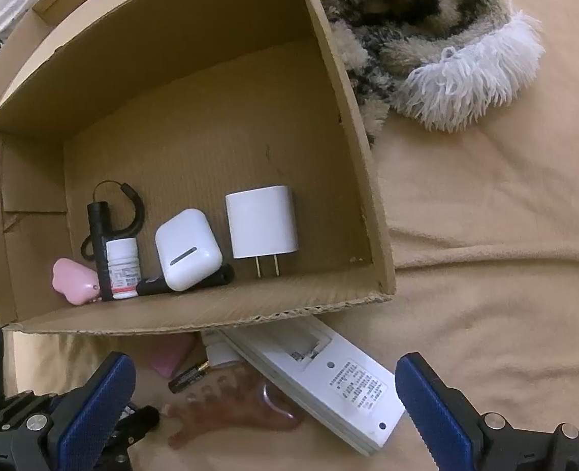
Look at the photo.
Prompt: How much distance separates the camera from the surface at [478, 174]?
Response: Approx. 19.6 centimetres

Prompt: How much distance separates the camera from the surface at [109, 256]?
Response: Approx. 22.2 centimetres

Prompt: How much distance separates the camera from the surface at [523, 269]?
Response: Approx. 16.3 centimetres

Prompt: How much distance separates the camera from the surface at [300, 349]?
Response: Approx. 16.3 centimetres

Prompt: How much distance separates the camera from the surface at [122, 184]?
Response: Approx. 23.3 centimetres

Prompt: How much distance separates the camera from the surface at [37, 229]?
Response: Approx. 22.2 centimetres

